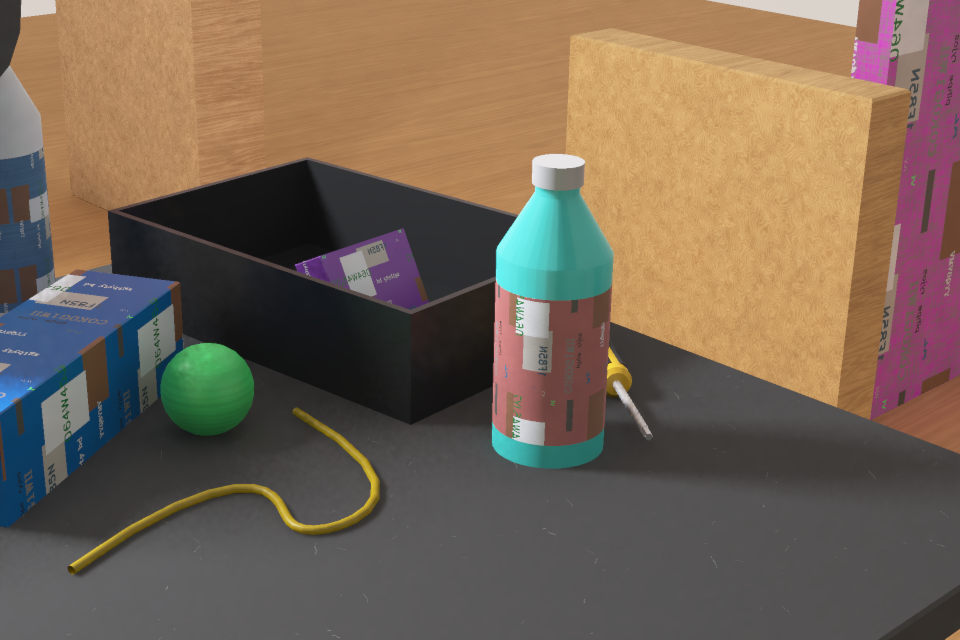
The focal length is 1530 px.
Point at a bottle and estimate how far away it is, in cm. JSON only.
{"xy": [552, 324], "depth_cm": 87.8}
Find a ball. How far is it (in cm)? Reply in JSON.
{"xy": [207, 389], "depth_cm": 91.2}
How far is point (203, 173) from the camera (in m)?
3.24
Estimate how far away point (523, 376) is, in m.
0.90
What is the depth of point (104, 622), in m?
0.75
